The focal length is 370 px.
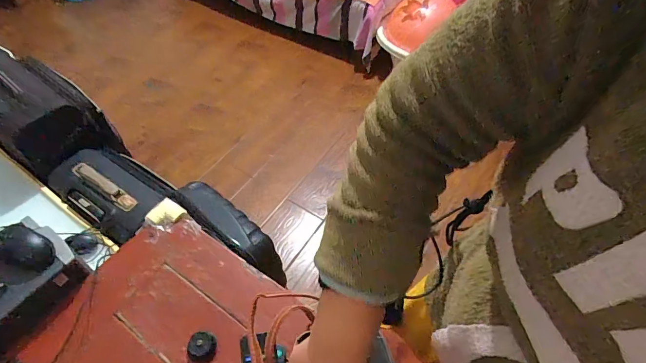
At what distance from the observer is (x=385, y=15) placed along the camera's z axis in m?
2.098

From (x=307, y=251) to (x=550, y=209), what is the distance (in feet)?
4.352

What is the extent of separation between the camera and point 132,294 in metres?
0.613

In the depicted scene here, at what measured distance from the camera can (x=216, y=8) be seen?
8.466 feet

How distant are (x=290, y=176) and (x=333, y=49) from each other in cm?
90.0

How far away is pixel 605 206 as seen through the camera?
0.227 metres

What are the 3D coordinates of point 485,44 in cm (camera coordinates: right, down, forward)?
(11.1, -9.4, 26.2)

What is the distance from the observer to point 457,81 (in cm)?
28.2

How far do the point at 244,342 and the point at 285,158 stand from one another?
1.336 meters

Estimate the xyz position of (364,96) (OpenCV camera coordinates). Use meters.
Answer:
(0.233, -0.496, 2.176)

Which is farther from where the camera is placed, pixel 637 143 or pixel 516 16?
pixel 516 16

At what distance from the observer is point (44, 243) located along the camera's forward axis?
1.909 ft

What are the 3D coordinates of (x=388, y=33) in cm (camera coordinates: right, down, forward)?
(32.4, -74.1, 186.6)

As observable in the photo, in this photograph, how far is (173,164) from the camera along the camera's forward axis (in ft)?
6.400

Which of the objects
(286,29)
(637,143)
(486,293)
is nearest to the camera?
(637,143)

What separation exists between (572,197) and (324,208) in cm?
144.2

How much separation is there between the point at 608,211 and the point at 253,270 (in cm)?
53.2

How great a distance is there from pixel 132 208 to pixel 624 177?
1110 mm

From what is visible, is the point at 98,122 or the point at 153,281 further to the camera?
the point at 98,122

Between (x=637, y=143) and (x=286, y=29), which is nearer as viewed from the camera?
(x=637, y=143)

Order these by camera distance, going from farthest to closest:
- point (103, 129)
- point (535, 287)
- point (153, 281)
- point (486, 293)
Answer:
point (103, 129)
point (153, 281)
point (486, 293)
point (535, 287)

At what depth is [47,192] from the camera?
113.6cm

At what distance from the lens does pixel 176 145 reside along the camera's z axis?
190.6 centimetres
